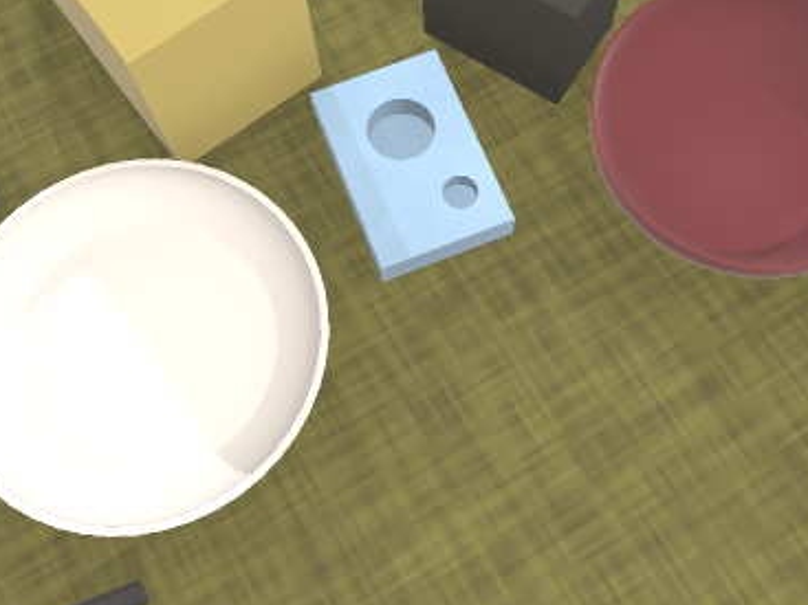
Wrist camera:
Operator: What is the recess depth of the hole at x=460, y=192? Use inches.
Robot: 0.3
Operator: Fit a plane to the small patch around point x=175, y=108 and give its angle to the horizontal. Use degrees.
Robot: 90
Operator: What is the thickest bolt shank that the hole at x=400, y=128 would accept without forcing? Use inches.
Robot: 1.0
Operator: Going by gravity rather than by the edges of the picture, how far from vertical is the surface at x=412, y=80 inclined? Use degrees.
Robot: 90
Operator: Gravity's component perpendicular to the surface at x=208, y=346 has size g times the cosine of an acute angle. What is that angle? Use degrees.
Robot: 0
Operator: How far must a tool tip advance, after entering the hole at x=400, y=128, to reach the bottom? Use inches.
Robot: 0.5
